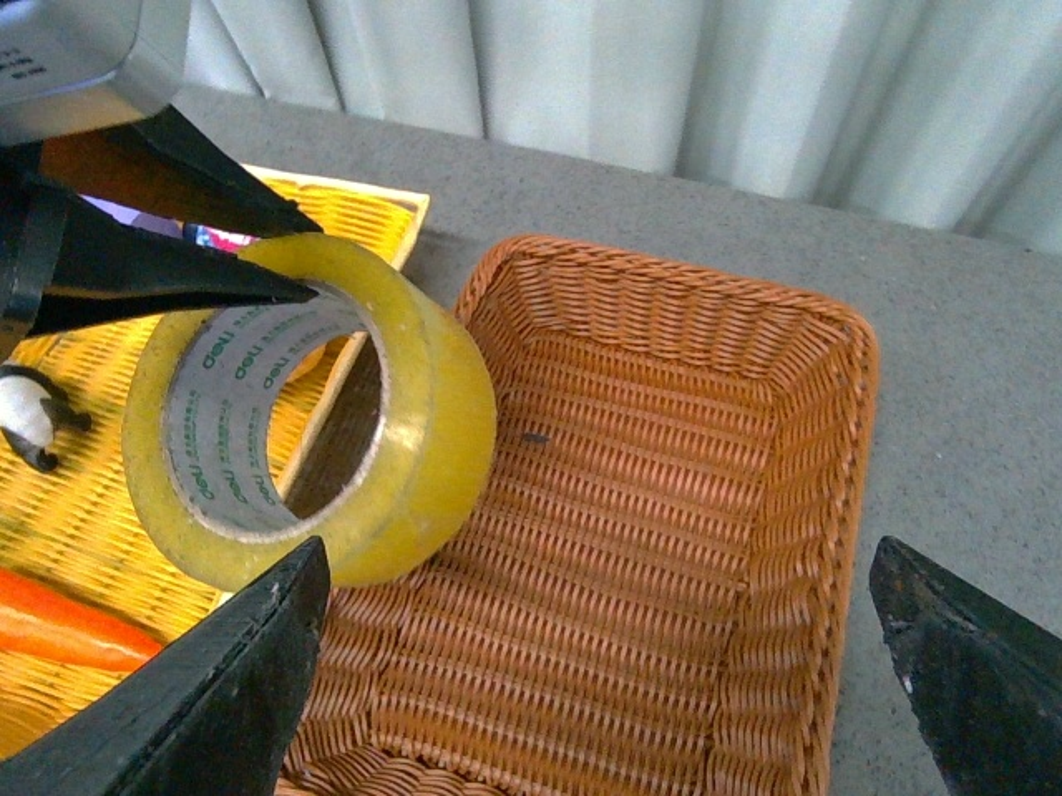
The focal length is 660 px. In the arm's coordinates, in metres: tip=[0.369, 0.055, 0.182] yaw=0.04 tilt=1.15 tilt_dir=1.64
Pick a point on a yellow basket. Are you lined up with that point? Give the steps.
Yellow basket: pixel (72, 534)
Going straight down, the gripper lands at: (581, 772)
Error right in the image ≈ -0.307 m
Error up in the image ≈ 0.125 m
Image right, in the arm's axes = (cos(yaw), sin(yaw)) = (cos(0.04), sin(0.04)) = (0.999, 0.040)
Image up, in the arm's axes = (-sin(yaw), cos(yaw)) = (-0.040, 0.999)
Move = error right × image right + error up × image up = -0.307 × (0.999, 0.040) + 0.125 × (-0.040, 0.999) = (-0.312, 0.113) m
New position = tip + move = (0.369, 0.055) + (-0.312, 0.113) = (0.057, 0.168) m
Length of the move = √((-0.312)² + 0.113²) = 0.332 m
Lined up (within 0.02 m)? 0.332 ≥ 0.02, so no
